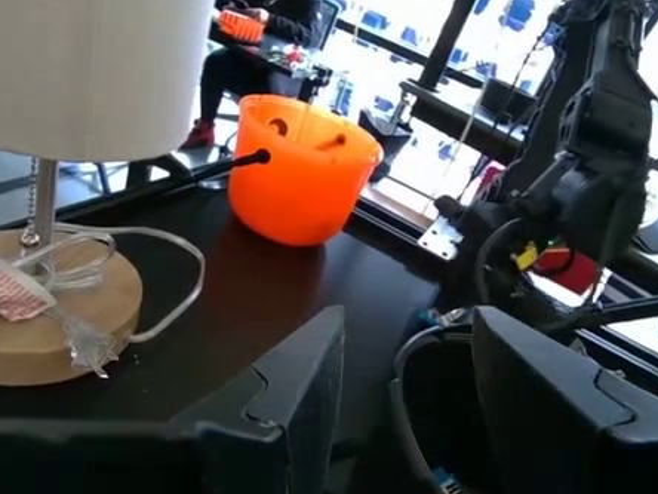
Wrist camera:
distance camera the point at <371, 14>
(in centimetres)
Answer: 317.4
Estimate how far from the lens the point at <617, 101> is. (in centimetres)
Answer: 42.9
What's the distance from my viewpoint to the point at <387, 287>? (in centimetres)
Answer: 57.3
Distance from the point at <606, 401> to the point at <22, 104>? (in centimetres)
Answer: 24.6
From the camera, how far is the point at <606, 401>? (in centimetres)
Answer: 6.1
